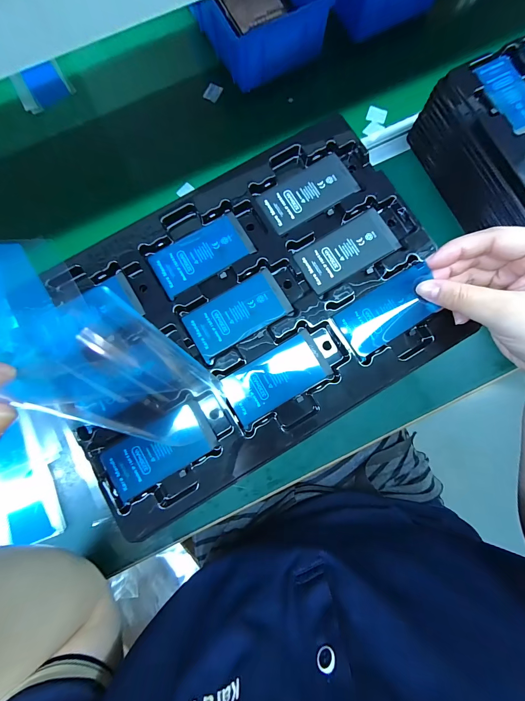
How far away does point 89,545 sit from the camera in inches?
12.04

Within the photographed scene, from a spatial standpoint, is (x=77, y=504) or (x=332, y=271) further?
(x=77, y=504)

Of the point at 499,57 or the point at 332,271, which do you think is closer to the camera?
the point at 332,271

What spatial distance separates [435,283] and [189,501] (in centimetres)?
24.8

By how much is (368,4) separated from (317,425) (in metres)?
0.515

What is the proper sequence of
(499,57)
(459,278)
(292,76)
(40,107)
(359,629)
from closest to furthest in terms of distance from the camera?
(359,629), (459,278), (499,57), (40,107), (292,76)

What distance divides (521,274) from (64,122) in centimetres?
53.0

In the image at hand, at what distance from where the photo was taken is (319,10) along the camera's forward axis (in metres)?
0.329

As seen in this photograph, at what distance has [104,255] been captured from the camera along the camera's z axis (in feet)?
0.778

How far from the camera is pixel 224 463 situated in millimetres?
218

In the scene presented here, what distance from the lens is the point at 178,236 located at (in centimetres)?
25.2

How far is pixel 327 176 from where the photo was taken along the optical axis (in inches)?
9.94

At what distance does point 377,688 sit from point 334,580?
59 mm

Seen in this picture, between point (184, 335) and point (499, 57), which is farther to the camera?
point (499, 57)

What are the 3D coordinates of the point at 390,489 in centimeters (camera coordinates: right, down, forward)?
(16.6, 18.1, 36.5)

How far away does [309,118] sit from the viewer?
0.476m

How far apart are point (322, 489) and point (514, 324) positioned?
0.949 feet

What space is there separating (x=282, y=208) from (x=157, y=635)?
36.8cm

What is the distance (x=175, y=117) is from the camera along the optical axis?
1.410 ft

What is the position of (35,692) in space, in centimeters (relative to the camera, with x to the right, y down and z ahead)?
(-15.5, 23.4, 19.3)

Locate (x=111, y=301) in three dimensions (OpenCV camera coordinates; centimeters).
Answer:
(-12.9, -4.2, 24.1)

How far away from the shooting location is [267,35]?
32.5 cm

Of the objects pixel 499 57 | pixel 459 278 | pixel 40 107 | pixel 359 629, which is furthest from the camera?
pixel 40 107
